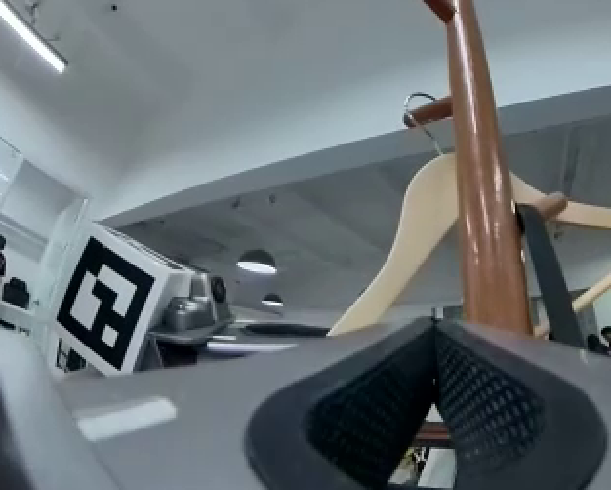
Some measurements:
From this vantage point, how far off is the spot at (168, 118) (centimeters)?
Roughly 317.4 cm.
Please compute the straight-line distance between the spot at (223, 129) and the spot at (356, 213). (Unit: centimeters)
Roughly 283.1 cm.
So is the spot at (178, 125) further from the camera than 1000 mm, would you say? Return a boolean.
True
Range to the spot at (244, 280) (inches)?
Roughly 284.6 in.
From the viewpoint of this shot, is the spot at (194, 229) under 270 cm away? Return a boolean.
False
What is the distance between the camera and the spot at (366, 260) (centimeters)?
Roughly 605.1 cm.
